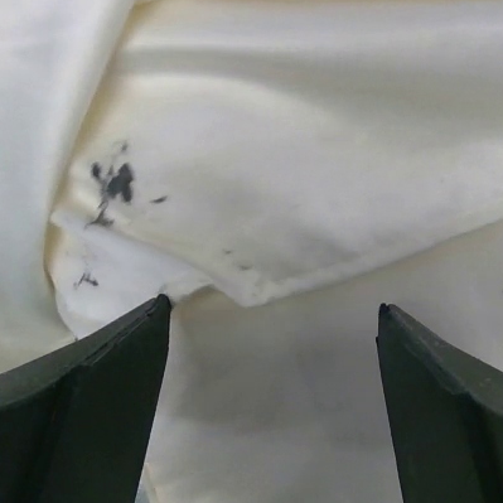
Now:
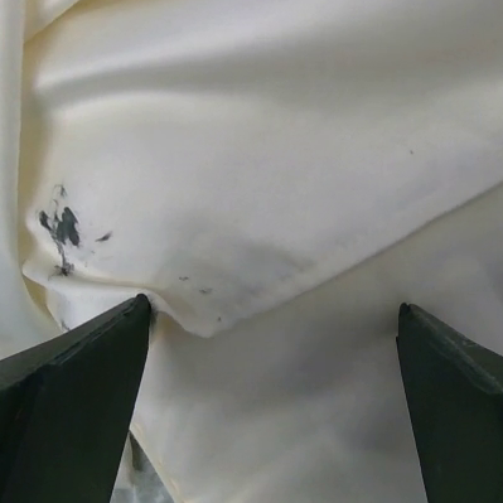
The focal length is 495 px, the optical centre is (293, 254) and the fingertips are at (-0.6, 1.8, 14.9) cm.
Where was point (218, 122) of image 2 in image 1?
[288, 120]
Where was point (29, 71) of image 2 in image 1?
[125, 33]
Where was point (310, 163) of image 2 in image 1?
[362, 171]
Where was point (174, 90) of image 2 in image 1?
[256, 82]
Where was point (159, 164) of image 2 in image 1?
[229, 144]
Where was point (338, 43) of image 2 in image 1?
[400, 79]
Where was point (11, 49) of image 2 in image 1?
[119, 13]
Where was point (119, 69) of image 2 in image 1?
[211, 53]
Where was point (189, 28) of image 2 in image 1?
[285, 35]
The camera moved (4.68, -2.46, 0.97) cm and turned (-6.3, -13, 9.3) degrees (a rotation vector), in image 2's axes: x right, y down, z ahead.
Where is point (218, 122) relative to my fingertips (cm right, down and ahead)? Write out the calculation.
Same point in image 1: (288, 120)
Lens distortion: small
Corrected for the turn = (288, 120) rotated by (6.3, 13, -9.3) degrees = (376, 50)
Disparity in x = 376 - 218 = 158 px
Pixels from centre = 376 - 293 = 83 px
Depth = (focal length * move right - pixels from centre * move ahead) / disparity = (495 * 4.68 - 83 * 0.97) / 158 = (2316.6 - 80.51) / 158 = 2236.09 / 158 = 14.2 cm
Right of the camera = (x - centre x) * depth / focal length = (218 - 293) * 14.2 / 495 = -2.2 cm
Down from the camera = (y - centre y) * depth / focal length = (122 - 254) * 14.2 / 495 = -3.8 cm
From the fingertips = (right, down, depth) - fingertips = (-2.2, -3.8, 14.2) - (-0.6, 1.8, 14.9) = (-1.6, -5.6, -0.7) cm
Would closing now pinch that exact spot? no
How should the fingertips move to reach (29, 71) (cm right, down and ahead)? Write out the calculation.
Same point in image 1: (125, 33)
Lens distortion: small
Corrected for the turn = (125, 33) rotated by (6.3, 13, -9.3) degrees = (200, 1)
Disparity in x = 200 - 29 = 171 px
Pixels from centre = 200 - 293 = -93 px
Depth = (focal length * move right - pixels from centre * move ahead) / disparity = (495 * 4.68 - (-93) * 0.97) / 171 = (2316.6 - (-90.21)) / 171 = 2406.81 / 171 = 14.1 cm
Right of the camera = (x - centre x) * depth / focal length = (29 - 293) * 14.1 / 495 = -7.5 cm
Down from the camera = (y - centre y) * depth / focal length = (71 - 254) * 14.1 / 495 = -5.2 cm
From the fingertips = (right, down, depth) - fingertips = (-7.5, -5.2, 14.1) - (-0.6, 1.8, 14.9) = (-6.9, -7.0, -0.8) cm
Would closing now pinch that exact spot? no
